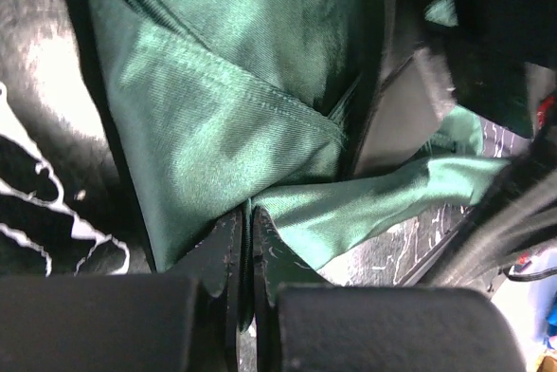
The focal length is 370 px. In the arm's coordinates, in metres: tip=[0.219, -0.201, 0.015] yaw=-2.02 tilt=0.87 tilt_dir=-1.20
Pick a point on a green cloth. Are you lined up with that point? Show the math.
Green cloth: pixel (227, 37)
Spot straight below the gripper: (240, 211)
Offset right in the image ≈ -0.007 m
Offset up in the image ≈ 0.068 m
Image right, in the arm's axes = (cos(yaw), sin(yaw)) = (cos(-2.02), sin(-2.02)) = (-0.434, -0.901)
Image up, in the arm's axes = (-sin(yaw), cos(yaw)) = (0.901, -0.434)
Move = offset right × image right + offset up × image up = -0.007 × (-0.434, -0.901) + 0.068 × (0.901, -0.434) = (0.064, -0.023) m
New position = tip + move = (0.219, -0.201) + (0.064, -0.023) = (0.283, -0.224) m
Distance to move = √(0.064² + (-0.023)²) = 0.068 m
Lined up (within 0.02 m)? 0.068 ≥ 0.02, so no
